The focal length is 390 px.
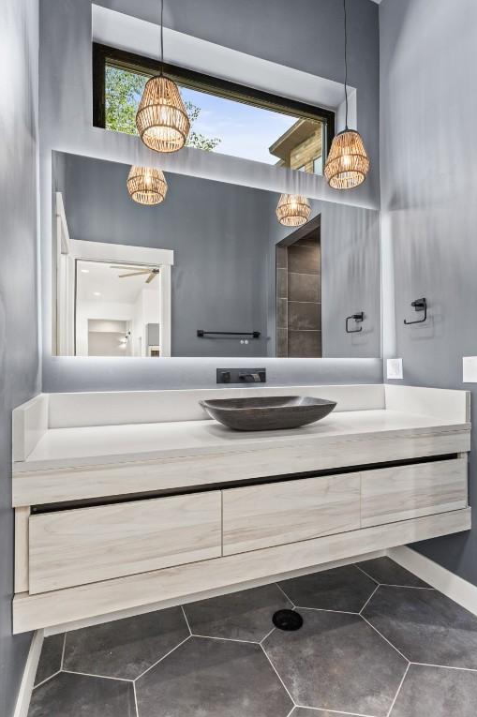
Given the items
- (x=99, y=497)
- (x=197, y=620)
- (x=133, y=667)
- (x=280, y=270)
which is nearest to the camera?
(x=99, y=497)

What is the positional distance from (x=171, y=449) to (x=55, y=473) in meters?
0.31

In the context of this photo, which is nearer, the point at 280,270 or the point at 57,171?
the point at 57,171

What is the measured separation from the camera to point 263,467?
1.28 m

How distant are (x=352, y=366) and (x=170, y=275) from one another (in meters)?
1.13

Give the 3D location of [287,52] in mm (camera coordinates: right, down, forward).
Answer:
(262, -1640, 2104)

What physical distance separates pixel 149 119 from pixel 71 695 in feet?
6.84

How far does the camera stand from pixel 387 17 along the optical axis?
223 centimetres

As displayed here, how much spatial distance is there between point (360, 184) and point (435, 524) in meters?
1.72

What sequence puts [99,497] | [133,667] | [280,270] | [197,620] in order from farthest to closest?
[280,270] → [197,620] → [133,667] → [99,497]

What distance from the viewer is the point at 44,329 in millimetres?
1625

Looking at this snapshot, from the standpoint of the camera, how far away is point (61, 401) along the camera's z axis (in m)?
1.58

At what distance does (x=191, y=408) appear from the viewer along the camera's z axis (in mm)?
1759

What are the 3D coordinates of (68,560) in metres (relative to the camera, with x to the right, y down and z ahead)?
(-0.45, 0.54, 1.05)

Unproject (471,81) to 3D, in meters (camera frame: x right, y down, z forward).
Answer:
(1.00, -1.19, 1.68)

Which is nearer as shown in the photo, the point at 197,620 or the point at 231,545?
the point at 231,545

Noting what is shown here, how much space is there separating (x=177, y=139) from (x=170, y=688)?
80.7 inches

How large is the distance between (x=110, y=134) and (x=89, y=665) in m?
2.13

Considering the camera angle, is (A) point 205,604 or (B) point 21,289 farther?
(A) point 205,604

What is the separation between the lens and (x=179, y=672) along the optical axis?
4.44 ft

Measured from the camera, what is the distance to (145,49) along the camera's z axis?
6.41ft

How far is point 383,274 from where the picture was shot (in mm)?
2297

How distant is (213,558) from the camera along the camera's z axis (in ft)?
3.98
